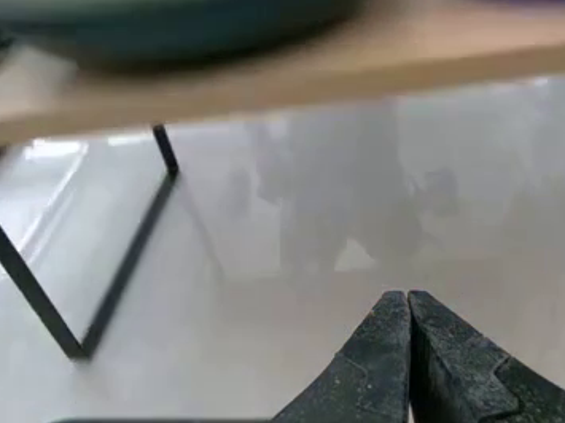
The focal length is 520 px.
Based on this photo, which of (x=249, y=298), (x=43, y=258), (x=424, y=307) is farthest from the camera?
(x=43, y=258)

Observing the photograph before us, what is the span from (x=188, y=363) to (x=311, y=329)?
0.236 ft

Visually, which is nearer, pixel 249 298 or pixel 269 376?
pixel 269 376

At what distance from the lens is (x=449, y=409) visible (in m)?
0.068

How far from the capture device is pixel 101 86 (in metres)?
0.231

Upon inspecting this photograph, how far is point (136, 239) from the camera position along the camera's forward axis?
0.412 meters

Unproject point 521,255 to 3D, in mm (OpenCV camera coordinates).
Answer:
(150, 27, 305)

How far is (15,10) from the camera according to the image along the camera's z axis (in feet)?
0.678

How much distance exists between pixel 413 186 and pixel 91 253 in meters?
0.249

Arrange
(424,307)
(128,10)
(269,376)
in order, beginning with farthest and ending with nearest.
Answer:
(269,376) → (128,10) → (424,307)

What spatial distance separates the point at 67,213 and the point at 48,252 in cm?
5.2

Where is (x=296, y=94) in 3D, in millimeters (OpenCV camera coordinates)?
(6, -45, 203)

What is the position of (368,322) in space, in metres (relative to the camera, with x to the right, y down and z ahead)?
(0.015, 0.019, 0.088)

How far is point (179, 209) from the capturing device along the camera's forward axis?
0.437 m

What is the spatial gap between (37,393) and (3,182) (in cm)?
29.6

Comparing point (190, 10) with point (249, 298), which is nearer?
point (190, 10)

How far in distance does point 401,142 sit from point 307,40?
0.782 ft

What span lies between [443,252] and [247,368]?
142mm

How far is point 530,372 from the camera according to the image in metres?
0.065

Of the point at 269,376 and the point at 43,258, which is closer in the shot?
the point at 269,376

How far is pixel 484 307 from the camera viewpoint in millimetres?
280

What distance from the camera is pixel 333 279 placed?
12.93 inches

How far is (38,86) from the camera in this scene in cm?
24.3
